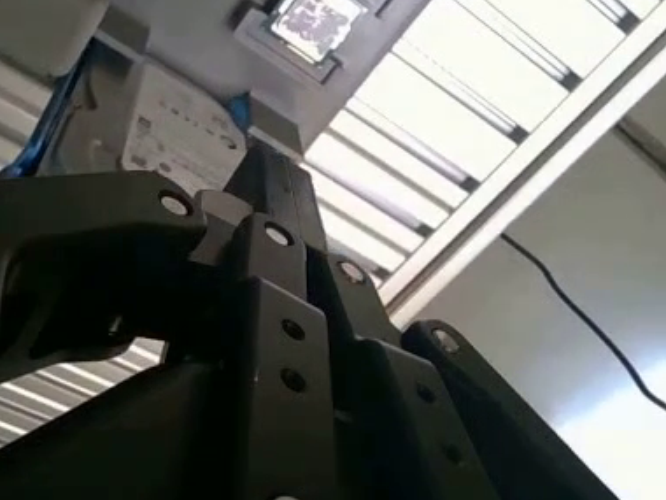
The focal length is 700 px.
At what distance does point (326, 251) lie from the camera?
0.418 ft

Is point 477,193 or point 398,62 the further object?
point 477,193

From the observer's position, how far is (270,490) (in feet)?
0.215

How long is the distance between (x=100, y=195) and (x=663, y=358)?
899mm

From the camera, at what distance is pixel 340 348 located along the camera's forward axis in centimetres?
10.7

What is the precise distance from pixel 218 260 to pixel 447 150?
310 mm

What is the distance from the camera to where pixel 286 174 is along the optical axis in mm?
152

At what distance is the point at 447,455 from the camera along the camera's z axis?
86 mm

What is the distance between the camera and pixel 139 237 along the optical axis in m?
0.098

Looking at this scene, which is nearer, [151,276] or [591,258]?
[151,276]

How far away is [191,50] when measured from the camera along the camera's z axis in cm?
33.7

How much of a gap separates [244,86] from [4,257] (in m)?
0.288

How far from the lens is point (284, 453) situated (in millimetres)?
71

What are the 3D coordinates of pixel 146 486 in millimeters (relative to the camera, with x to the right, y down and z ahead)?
(-18, 23, 68)

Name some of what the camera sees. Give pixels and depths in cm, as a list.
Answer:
- square processor chip (318, 9): 32.3 cm

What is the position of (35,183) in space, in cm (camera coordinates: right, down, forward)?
(-4.2, -0.9, 9.4)

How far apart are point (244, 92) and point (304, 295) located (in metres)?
0.266

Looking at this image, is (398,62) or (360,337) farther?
(398,62)
